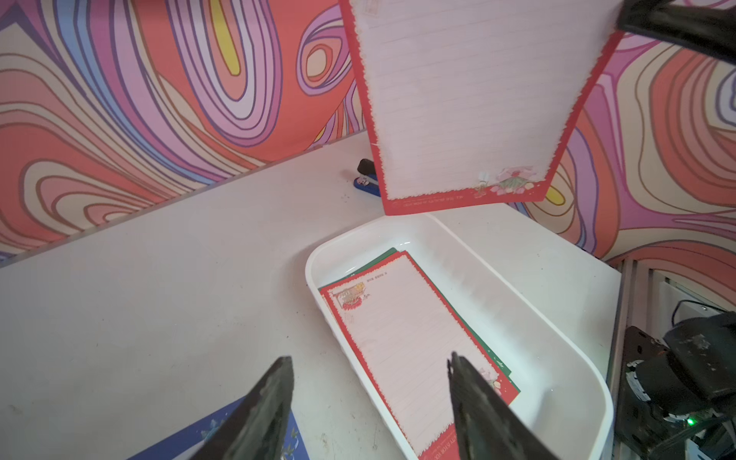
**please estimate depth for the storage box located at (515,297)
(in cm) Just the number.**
36.4

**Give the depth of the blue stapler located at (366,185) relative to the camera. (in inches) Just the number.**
23.5

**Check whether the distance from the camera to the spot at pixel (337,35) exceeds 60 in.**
Nope.

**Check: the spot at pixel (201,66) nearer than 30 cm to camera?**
Nope.

